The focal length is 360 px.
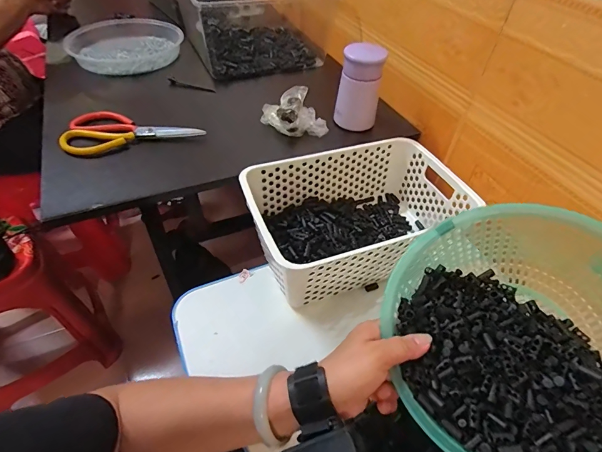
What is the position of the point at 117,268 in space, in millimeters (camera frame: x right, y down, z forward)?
(-647, 151, 1280)

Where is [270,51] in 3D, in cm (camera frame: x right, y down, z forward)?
(-6.9, -38.6, 80.3)

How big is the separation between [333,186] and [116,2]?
100.8 centimetres

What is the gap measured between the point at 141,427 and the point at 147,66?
674 millimetres

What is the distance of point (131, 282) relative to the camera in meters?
1.55

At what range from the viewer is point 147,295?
155.0cm

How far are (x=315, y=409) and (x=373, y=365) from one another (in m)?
0.06

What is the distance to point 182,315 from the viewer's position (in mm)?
488

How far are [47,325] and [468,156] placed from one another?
1.36 m

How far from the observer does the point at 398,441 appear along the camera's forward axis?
1.225 feet

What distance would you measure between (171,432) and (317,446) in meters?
0.14

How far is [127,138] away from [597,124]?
625 mm

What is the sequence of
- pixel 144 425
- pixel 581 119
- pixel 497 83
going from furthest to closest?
pixel 497 83 > pixel 581 119 > pixel 144 425

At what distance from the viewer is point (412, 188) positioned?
24.89 inches

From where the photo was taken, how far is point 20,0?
741mm

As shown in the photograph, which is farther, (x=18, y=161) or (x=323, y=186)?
(x=18, y=161)

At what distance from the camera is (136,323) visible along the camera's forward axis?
4.923 feet

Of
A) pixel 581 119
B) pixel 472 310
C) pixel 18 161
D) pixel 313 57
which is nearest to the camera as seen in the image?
pixel 472 310

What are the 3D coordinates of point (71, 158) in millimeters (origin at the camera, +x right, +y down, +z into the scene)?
(-347, -102, 547)

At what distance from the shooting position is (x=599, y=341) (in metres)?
0.36

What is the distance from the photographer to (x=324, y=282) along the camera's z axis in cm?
46.9

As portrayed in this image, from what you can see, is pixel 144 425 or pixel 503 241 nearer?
pixel 144 425
